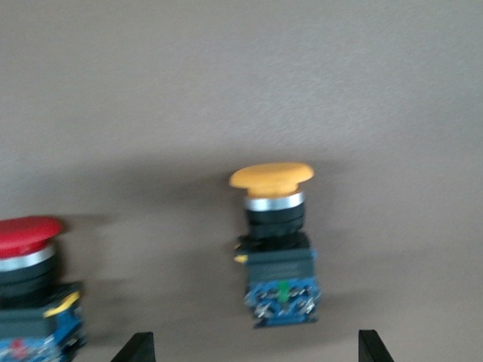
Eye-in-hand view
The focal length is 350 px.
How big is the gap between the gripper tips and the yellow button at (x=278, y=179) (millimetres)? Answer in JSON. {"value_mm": 76}
